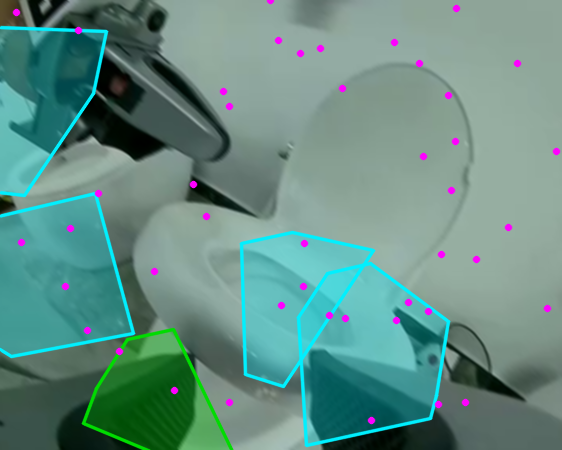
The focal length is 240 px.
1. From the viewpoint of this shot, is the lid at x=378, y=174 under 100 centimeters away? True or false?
true
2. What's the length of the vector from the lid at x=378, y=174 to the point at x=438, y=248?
18.2 centimeters
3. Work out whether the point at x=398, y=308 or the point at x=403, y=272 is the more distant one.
the point at x=398, y=308
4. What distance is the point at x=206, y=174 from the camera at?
113.7 centimeters
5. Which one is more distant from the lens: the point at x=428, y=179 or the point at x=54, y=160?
the point at x=54, y=160
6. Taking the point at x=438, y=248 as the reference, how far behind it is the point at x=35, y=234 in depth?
11.2 centimeters
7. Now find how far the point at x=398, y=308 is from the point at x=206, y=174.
105.9 centimeters
